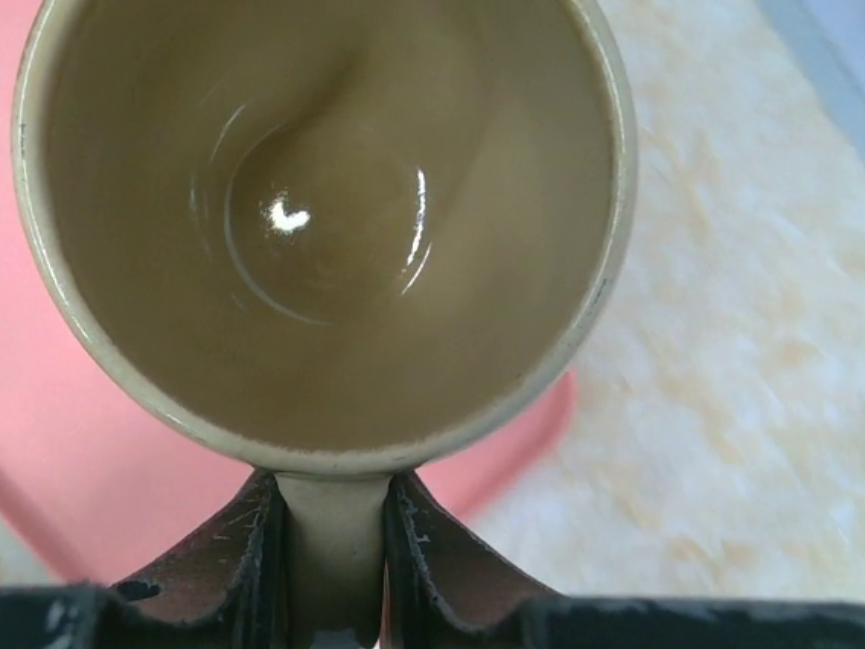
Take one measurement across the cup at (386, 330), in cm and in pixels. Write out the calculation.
Actual size ≈ 7.0 cm
Opposite edges: (73, 330), (587, 330)
Size in pixels = 587 - 73 = 514 px
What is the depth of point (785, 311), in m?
0.301
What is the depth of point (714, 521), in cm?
30.2
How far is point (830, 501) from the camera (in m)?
0.307
